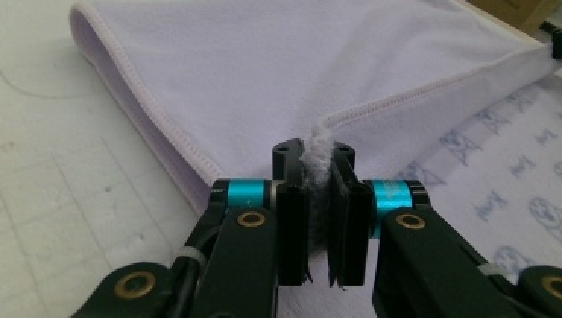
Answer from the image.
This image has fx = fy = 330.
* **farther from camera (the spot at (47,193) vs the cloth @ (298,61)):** cloth @ (298,61)
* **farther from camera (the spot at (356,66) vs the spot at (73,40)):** spot at (356,66)
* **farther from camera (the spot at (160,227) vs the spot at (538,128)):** spot at (538,128)
